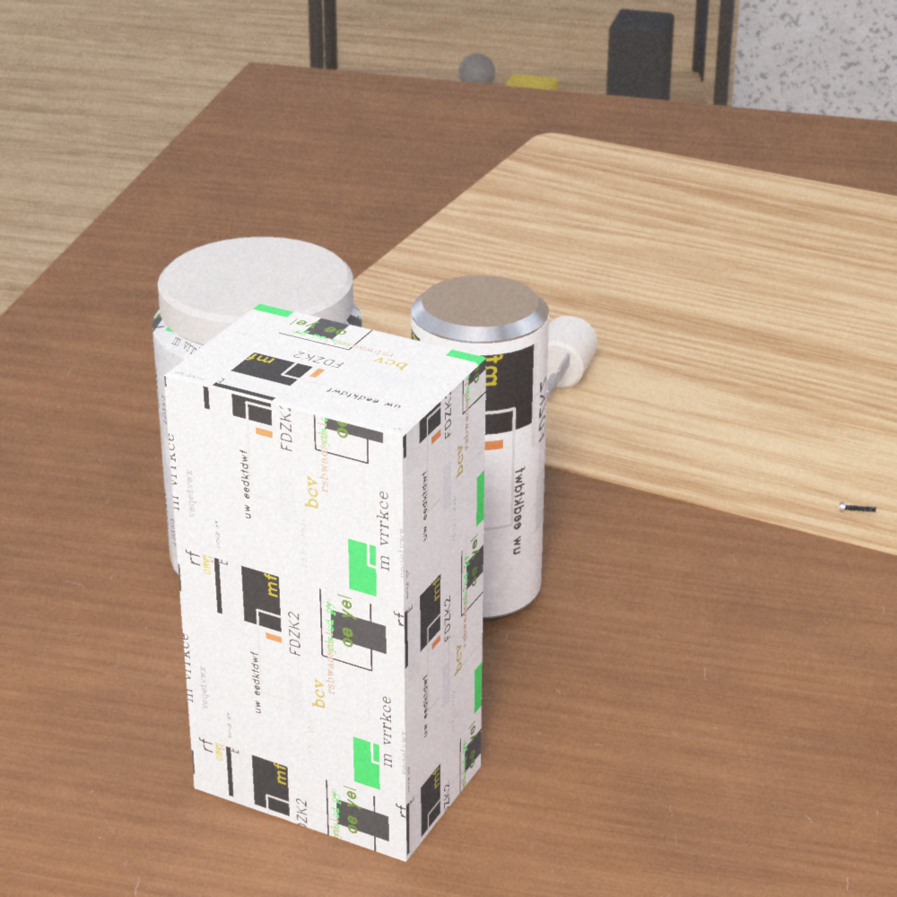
Q: Distance between the bolt seen at (856, 508) and the box seen at (331, 572) please
Tell me briefly.
A: Looks like 32.5 centimetres.
Q: How much distance separates the camera from the bolt seen at (856, 508)? Tell me briefly.
A: Looks like 92.3 centimetres.
Q: If I drew a straight line from the plug seen at (569, 351) to point (32, 519), how long would it be? Tell me briefly.
A: Approximately 26.8 centimetres.
Q: Depth of the box seen at (331, 572) from the viewer? Tell me briefly.
A: The box seen at (331, 572) sits about 68.1 centimetres away.
Q: Determine whether the plug seen at (569, 351) is located at a distance greater than 70 centimetres from the camera. (yes/no)
A: Yes
Q: Point (444, 404) is how far from the camera? Tell me briefly.
A: The depth is 66.5 centimetres.
Q: What's the distance to point (553, 329) from the camera position? Tell me briefly.
A: Its depth is about 102.4 centimetres.
Q: the depth at point (533, 319)? Tell me briefly.
A: 79.5 centimetres.
